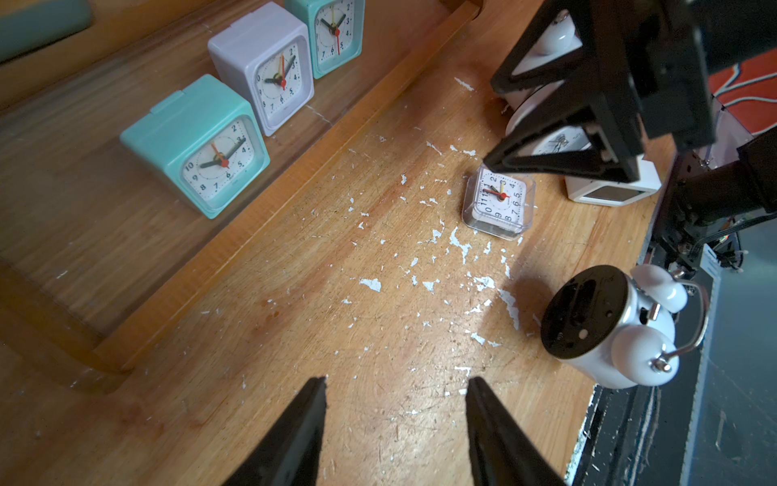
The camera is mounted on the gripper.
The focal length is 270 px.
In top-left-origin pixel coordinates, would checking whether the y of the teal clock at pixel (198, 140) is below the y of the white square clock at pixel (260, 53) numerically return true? no
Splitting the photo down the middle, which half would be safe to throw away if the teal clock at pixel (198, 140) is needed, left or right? right
